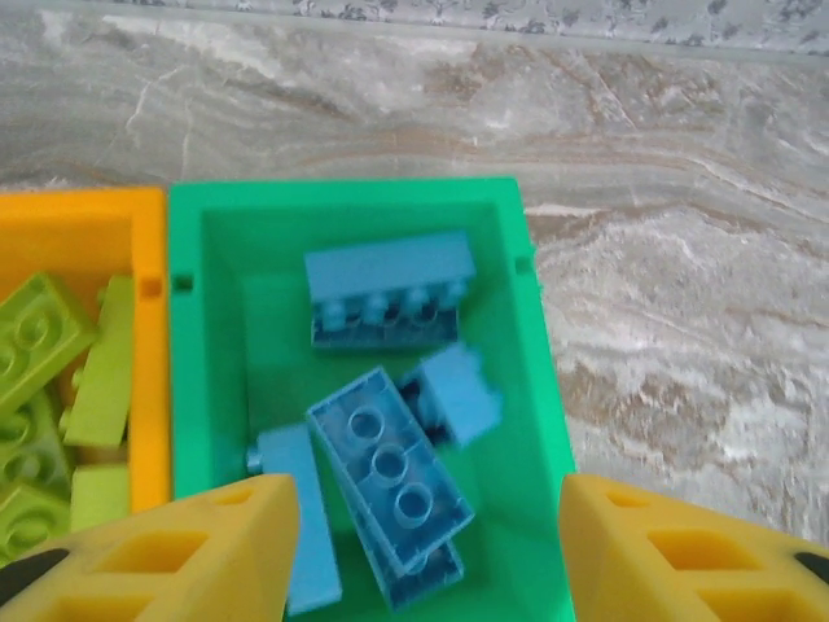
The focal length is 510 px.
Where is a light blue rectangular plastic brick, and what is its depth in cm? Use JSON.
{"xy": [438, 570], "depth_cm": 19.6}
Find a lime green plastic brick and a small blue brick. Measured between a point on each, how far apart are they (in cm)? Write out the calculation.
Lime green plastic brick: pixel (96, 417), depth ≈ 18.2 cm
Small blue brick: pixel (447, 394), depth ≈ 17.3 cm
Gap across the image ≈ 12.7 cm
Depth gap = 18.2 − 17.3 = 0.9 cm
Straight-line distance = √(gap across the image² + depth gap²) = √(12.7² + 0.9²) = 12.7 cm
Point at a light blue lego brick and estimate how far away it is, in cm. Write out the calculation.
Pixel: (412, 506)
Opposite edges: (340, 390), (437, 547)
Apparent span = √((437 − 340)² + (547 − 390)²) = 185 px
Actual span ≈ 6.4 cm
Depth = focal length × actual span ÷ apparent span = 510 × 6.4 ÷ 185 = 17.6 cm
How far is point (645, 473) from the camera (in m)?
0.25
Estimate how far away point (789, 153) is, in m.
0.32
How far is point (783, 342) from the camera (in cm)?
27.9
